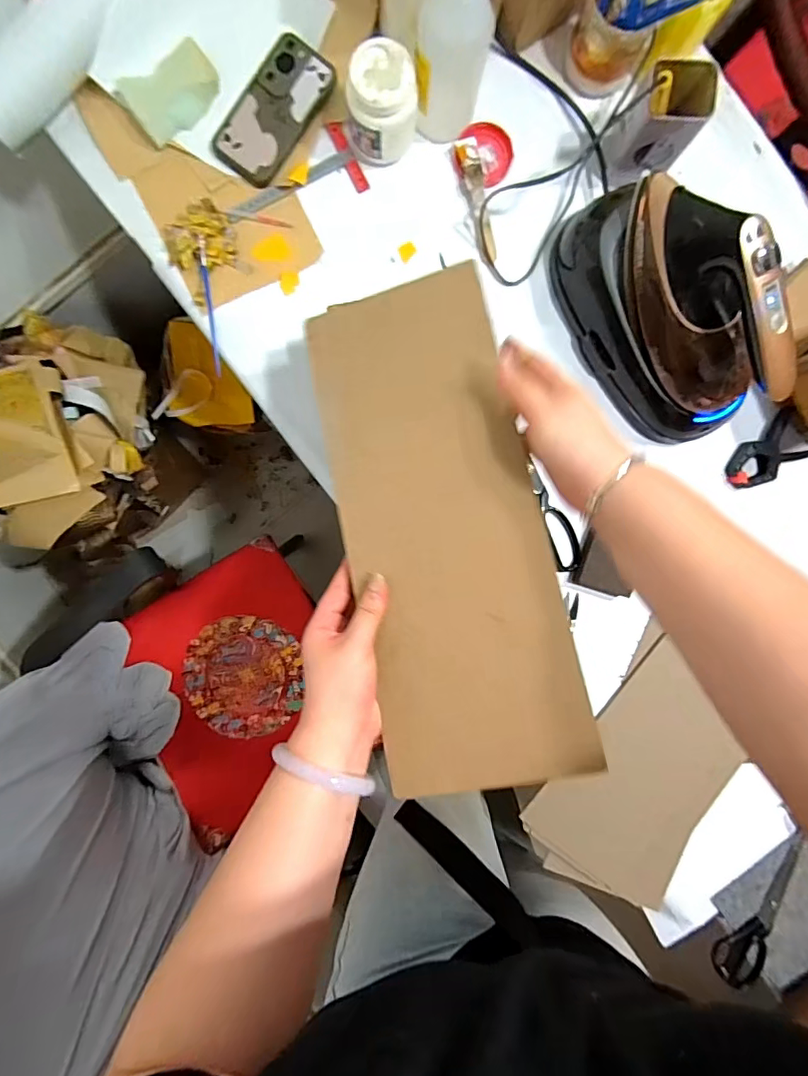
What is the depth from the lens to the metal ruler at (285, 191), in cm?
61.8
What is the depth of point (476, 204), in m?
0.61
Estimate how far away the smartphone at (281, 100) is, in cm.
60.4
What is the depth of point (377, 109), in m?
0.54
